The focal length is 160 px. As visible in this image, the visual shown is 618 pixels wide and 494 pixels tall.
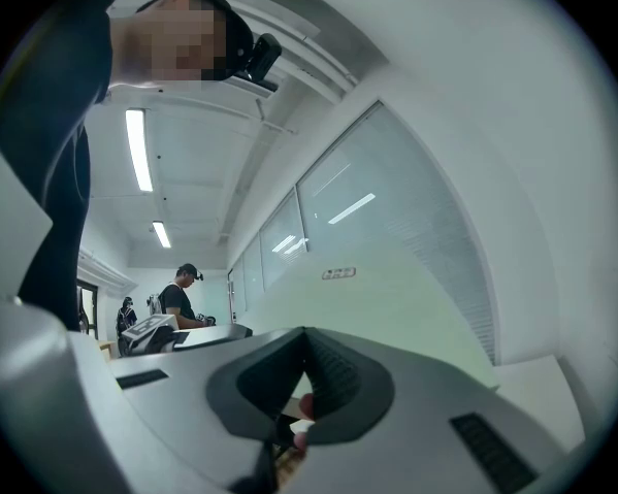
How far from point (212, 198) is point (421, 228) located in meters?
3.562

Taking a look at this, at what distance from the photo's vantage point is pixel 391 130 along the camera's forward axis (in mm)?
762

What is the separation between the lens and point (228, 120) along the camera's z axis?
1625 millimetres

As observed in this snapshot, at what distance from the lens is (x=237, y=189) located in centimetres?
290.8

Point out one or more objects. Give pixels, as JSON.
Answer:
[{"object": "green sheet", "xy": [387, 306]}]

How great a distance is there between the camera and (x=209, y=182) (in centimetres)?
251.4

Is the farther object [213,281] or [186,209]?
[213,281]

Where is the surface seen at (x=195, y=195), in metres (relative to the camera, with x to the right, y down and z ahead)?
(-2.297, -1.063, 2.669)

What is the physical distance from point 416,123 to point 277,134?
203.5 cm

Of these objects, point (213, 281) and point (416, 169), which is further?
point (213, 281)

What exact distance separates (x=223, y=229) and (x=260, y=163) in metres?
2.437

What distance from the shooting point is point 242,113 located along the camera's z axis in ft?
4.329

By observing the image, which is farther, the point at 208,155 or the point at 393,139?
the point at 208,155

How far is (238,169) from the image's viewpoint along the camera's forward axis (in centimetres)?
230.7

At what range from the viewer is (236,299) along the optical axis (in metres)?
3.419

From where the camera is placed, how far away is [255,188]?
8.786ft

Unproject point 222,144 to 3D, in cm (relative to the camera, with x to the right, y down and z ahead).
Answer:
(-130.5, -155.9, 194.2)

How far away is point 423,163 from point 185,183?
338.4 centimetres
